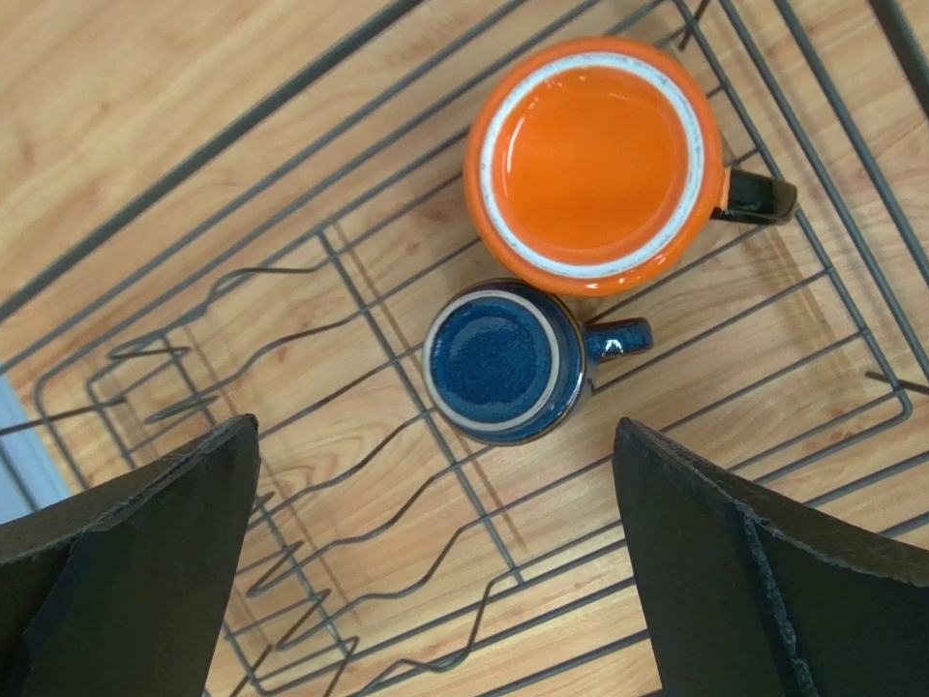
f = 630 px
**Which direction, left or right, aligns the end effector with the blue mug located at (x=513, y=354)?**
right

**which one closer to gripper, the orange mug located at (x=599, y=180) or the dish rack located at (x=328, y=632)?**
the orange mug

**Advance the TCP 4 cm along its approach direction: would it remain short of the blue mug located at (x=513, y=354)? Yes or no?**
yes

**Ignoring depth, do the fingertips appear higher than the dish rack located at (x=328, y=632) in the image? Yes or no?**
yes

